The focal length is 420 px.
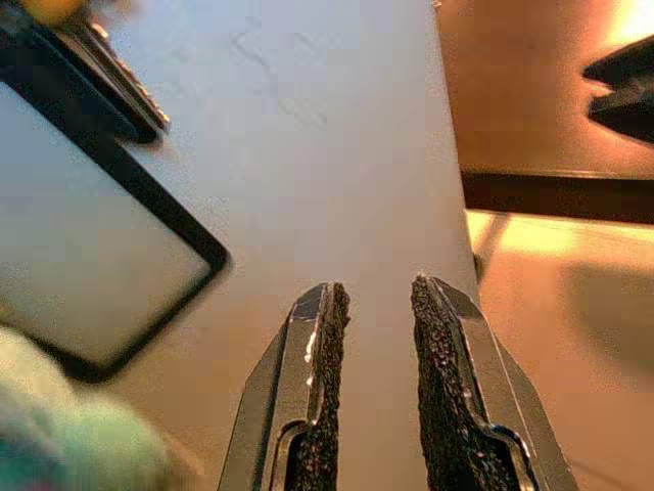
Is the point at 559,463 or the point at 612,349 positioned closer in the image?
the point at 559,463

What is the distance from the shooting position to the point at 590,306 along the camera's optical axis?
35.63 inches

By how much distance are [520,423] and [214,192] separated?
117 mm

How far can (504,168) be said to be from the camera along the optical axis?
0.37 meters

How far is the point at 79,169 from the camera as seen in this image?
0.11 metres

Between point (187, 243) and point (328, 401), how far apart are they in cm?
8.4

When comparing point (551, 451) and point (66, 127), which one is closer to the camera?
point (551, 451)

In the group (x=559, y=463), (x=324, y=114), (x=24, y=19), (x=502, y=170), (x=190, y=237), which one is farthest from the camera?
(x=502, y=170)

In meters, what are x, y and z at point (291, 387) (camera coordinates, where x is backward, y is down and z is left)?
(-0.073, 0.026, 0.007)

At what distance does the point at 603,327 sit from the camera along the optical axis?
875 mm

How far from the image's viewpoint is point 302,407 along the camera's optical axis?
7.0 centimetres

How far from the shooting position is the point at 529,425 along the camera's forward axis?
2.54 inches

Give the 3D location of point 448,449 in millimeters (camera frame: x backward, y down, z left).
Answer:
(-72, 36, -21)

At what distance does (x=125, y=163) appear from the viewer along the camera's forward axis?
0.12 metres

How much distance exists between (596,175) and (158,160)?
1.099 feet

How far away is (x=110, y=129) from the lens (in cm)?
11.4

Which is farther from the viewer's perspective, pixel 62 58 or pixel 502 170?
pixel 502 170

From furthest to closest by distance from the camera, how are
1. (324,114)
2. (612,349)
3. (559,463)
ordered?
1. (612,349)
2. (324,114)
3. (559,463)

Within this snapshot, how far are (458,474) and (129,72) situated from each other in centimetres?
12.2

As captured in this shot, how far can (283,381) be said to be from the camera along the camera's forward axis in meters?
0.07

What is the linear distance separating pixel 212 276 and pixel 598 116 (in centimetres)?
17.3

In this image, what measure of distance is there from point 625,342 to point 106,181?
1.02 meters

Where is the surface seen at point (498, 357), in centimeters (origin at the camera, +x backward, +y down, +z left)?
(-7.5, 2.1, -3.1)
